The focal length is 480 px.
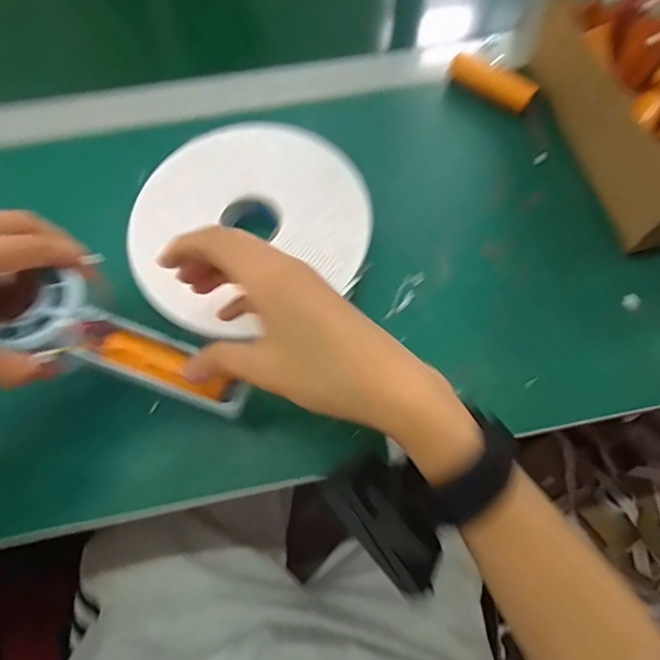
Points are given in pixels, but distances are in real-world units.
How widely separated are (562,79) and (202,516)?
47.6cm

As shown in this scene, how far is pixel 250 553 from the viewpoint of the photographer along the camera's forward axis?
18.14 inches

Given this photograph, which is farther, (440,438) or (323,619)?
(323,619)

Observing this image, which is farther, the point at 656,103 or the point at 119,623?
the point at 119,623

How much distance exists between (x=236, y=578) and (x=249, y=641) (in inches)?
2.41

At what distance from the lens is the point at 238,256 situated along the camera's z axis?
0.725ft

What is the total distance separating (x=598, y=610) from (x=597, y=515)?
606 mm

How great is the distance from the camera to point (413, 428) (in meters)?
0.20

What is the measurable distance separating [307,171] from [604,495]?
0.68 metres

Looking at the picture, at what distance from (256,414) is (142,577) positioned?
230 millimetres

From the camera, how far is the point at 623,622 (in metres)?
0.21

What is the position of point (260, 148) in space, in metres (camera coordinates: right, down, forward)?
(-0.050, -0.133, 0.357)

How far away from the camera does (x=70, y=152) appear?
15.80 inches

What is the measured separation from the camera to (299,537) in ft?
2.22

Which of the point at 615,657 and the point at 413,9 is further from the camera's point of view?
the point at 413,9

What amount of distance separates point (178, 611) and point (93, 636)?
3.49 inches

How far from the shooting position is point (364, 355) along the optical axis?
0.20m

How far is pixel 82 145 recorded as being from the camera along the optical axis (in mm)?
401

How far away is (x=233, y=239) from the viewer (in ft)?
0.74

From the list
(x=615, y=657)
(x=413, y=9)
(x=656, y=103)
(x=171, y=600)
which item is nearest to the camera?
(x=615, y=657)

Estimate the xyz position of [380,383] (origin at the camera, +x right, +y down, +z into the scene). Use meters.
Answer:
(0.022, 0.023, 0.204)

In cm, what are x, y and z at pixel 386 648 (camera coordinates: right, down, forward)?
(5.0, 27.9, 42.3)

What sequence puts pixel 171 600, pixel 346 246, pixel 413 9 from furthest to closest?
1. pixel 413 9
2. pixel 171 600
3. pixel 346 246
